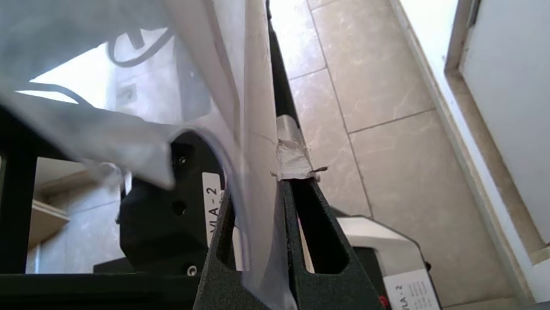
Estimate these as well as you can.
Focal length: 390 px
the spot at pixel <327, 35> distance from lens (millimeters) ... 1691
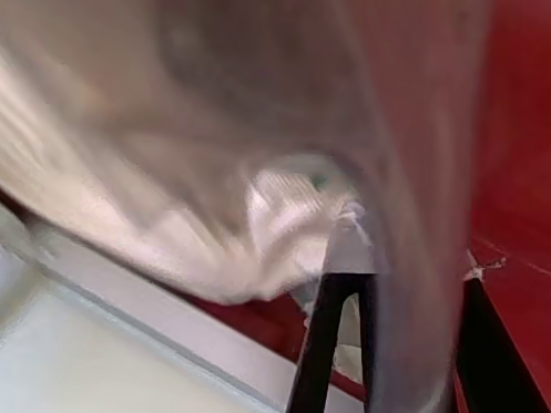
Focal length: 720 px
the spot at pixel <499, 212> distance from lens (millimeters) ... 412
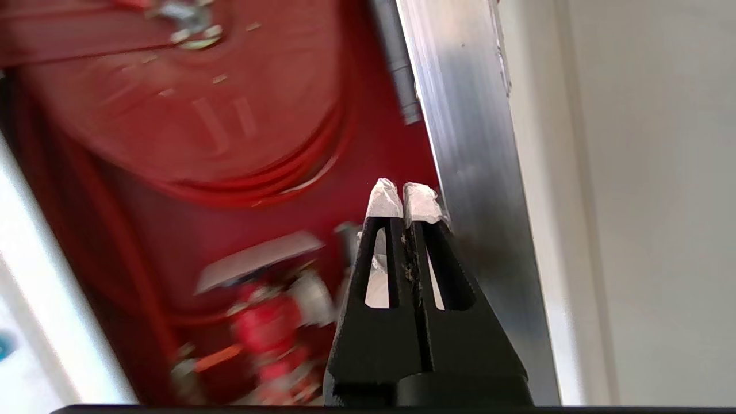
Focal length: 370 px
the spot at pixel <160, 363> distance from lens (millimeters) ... 587
